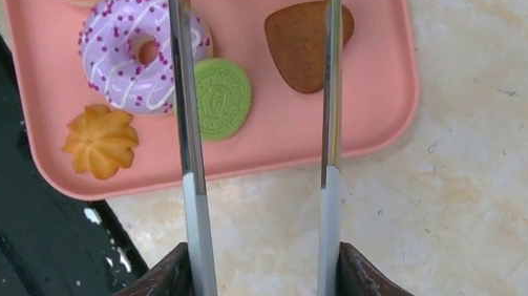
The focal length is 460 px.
### Tallying items from right to left across the image, does the green cookie located at <223, 81> get tallied before the round yellow pastry located at <102, 139>?
yes

### If my eyes are on the green cookie located at <223, 81> and I'm where the camera is, should I glance left or right to spot the purple donut located at <127, 21>?
left

### Is it wrong to say that the purple donut located at <127, 21> sits left of the brown heart cookie located at <294, 24> from the camera's point of view?
no

### If the round yellow pastry located at <102, 139> is nudged a bit to the right in the camera view, does the horizontal gap between it and the brown heart cookie located at <294, 24> shrink?
yes

